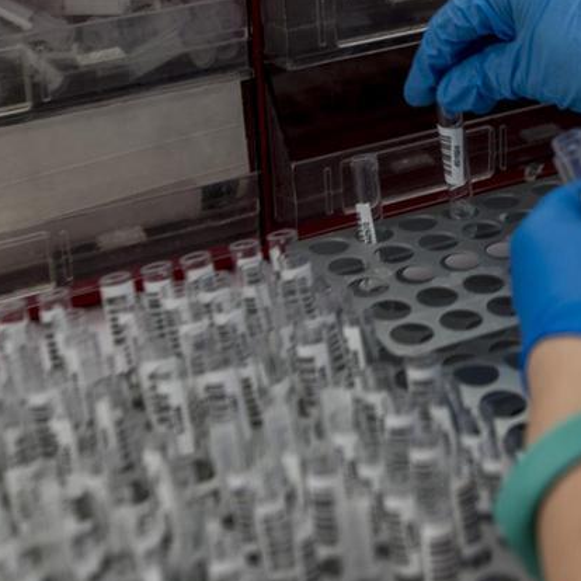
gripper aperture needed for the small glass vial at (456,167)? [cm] About 1.4 centimetres, judging by the image.
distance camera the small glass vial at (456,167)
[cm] Estimated at 100.7 centimetres.
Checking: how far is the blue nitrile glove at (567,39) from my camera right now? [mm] Looks like 943 millimetres.
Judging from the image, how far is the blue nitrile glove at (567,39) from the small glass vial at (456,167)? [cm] Straight line: 10.5 centimetres.
